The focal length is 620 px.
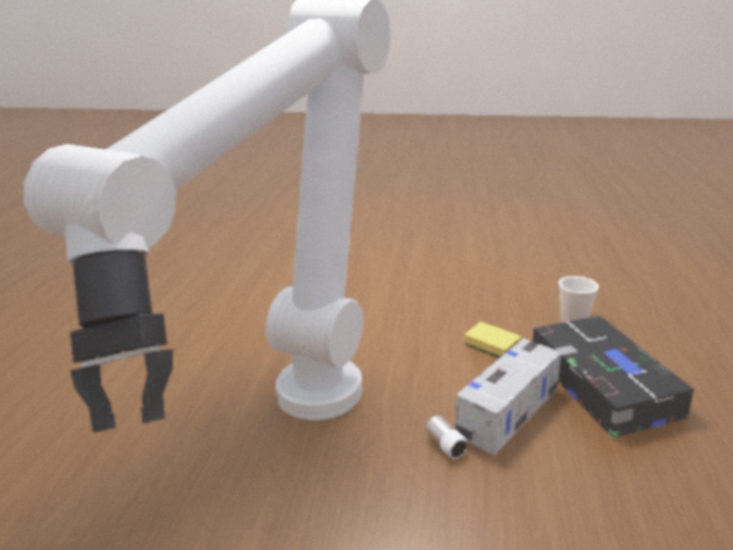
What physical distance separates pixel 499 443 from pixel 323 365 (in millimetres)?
293

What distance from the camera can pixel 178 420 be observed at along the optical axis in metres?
1.022

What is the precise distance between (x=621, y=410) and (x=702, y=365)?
292 millimetres

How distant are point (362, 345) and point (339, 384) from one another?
178mm

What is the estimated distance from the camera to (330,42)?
2.797ft

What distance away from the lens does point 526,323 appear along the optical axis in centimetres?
125.3

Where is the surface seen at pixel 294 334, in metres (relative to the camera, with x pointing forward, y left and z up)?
(0.967, 0.108, -0.089)

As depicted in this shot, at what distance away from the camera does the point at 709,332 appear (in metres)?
1.197

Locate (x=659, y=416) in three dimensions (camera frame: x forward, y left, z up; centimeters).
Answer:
(94.7, -45.3, -21.8)

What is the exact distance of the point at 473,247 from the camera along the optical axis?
161.4cm

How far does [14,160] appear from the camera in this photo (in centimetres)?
250.5

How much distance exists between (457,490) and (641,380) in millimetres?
353

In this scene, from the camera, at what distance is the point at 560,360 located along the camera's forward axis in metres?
1.051

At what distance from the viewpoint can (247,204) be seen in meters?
1.972

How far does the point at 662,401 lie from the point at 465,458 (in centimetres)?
31.7

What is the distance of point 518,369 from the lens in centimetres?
97.8

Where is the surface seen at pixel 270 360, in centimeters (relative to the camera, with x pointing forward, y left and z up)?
(116.5, 17.2, -15.5)
